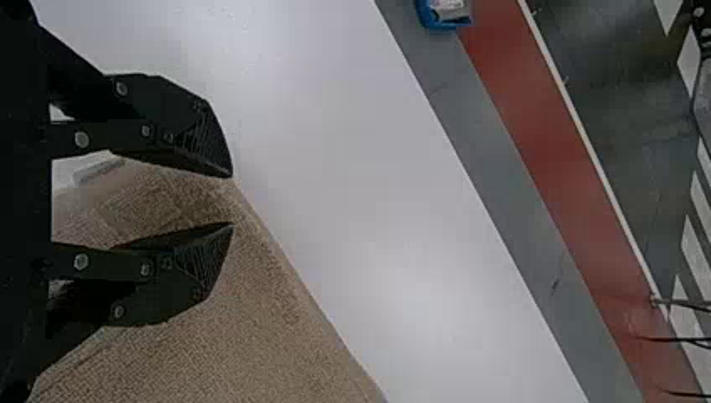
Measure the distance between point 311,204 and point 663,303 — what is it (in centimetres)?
357.6

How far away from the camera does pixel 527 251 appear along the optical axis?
1.866 meters

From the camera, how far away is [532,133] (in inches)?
83.81

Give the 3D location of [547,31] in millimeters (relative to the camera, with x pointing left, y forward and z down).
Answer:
(-1357, 2545, -1195)

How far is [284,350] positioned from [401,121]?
0.666 feet

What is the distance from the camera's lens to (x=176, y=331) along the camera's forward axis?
18.8 cm

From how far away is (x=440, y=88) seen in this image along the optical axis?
168.4 centimetres

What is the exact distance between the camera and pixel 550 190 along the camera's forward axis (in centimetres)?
214.0

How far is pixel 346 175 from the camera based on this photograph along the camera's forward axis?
10.71 inches

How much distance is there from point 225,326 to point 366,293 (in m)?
0.102

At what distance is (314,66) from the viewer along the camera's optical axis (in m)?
0.272

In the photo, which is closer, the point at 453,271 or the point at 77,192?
the point at 77,192

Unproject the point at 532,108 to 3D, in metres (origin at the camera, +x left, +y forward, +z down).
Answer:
(-1.070, 2.187, -0.555)

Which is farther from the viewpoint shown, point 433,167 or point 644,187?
point 644,187

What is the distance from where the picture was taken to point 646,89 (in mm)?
3758

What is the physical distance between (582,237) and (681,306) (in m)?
1.677

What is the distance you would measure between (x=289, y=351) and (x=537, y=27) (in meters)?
2.868

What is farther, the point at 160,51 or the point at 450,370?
the point at 450,370

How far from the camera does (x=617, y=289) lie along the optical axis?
2459 mm

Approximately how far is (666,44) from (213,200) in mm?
6358

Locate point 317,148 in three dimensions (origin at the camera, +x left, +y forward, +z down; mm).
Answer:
(27, 262, -37)

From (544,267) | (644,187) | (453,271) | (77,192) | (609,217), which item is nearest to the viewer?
(77,192)

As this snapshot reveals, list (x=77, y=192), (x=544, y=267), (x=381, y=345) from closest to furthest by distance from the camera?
(x=77, y=192), (x=381, y=345), (x=544, y=267)
